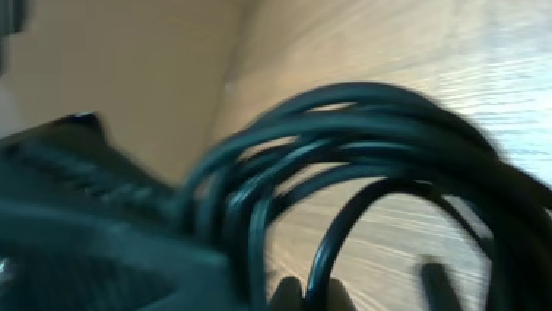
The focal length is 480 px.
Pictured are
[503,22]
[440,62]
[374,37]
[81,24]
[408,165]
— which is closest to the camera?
[408,165]

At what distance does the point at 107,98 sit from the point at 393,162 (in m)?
0.82

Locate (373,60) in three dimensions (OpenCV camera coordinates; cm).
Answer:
(8.4, -8.2, 39.9)

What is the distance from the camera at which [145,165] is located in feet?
2.85

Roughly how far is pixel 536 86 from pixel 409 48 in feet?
0.43

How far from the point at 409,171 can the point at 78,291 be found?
0.09 m

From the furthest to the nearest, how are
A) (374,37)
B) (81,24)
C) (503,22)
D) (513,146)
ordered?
1. (81,24)
2. (374,37)
3. (503,22)
4. (513,146)

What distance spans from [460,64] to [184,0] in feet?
2.21

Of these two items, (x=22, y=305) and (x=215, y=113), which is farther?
(x=215, y=113)

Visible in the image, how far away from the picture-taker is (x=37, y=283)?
0.403 ft

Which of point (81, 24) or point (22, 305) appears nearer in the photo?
point (22, 305)

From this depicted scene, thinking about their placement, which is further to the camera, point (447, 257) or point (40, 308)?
point (447, 257)

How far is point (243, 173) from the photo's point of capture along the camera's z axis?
4.09 inches

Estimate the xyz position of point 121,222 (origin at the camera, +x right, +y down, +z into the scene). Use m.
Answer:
(-0.035, 0.015, 0.114)

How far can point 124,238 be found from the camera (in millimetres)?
112

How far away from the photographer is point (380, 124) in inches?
3.51

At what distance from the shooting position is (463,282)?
25.3 cm

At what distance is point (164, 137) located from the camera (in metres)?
0.87

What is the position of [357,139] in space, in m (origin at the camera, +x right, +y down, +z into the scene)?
(0.016, -0.003, 0.093)

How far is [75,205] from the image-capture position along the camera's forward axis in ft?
0.39

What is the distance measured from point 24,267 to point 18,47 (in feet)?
2.62

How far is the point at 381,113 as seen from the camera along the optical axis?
9.1 cm
